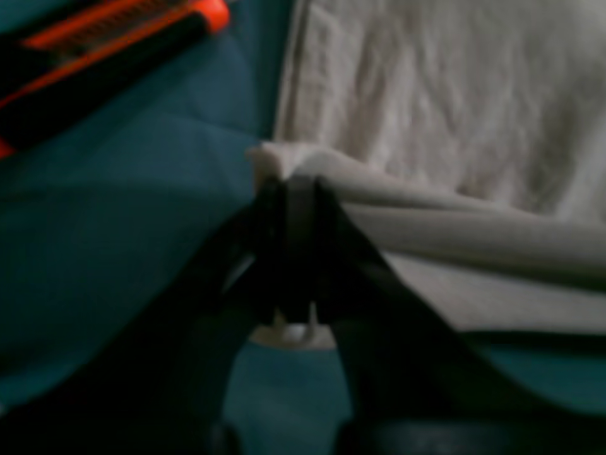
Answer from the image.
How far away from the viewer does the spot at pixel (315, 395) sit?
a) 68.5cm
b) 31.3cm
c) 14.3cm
c
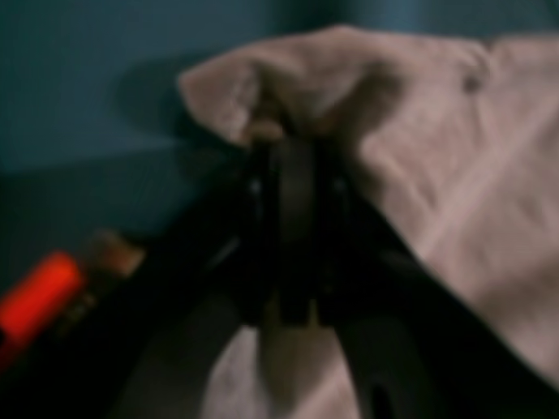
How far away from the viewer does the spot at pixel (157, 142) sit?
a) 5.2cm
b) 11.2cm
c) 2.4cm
b
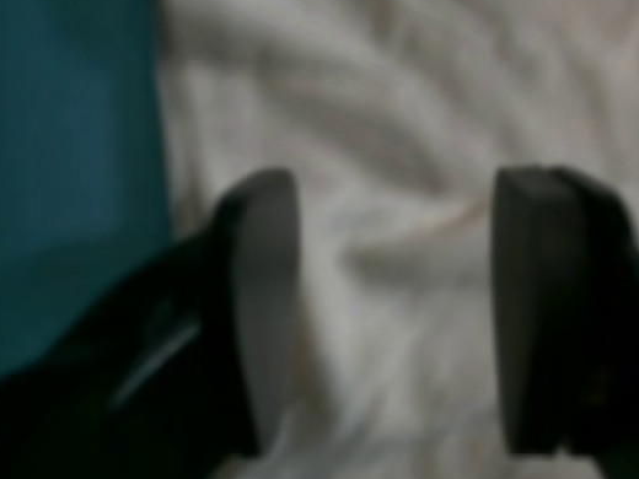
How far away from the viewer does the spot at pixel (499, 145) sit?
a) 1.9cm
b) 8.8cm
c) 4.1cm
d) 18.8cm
d
